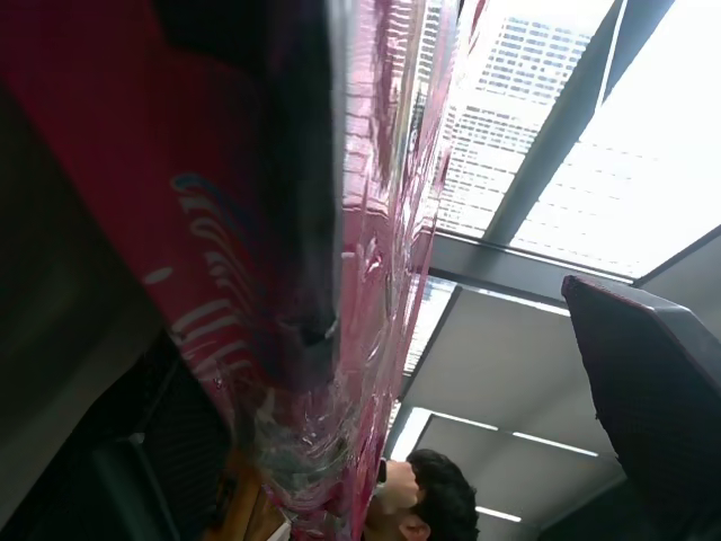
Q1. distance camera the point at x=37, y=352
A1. 7.1 centimeters.

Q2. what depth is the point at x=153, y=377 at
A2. Around 6.3 centimeters.

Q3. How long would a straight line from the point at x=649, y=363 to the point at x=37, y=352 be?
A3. They're about 9.8 centimeters apart.

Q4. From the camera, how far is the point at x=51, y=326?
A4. 7.2 centimeters, roughly.

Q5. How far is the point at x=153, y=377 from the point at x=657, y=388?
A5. About 7.5 centimeters.

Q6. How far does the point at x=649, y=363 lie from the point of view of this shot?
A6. The point at x=649, y=363 sits about 6.9 centimeters away.

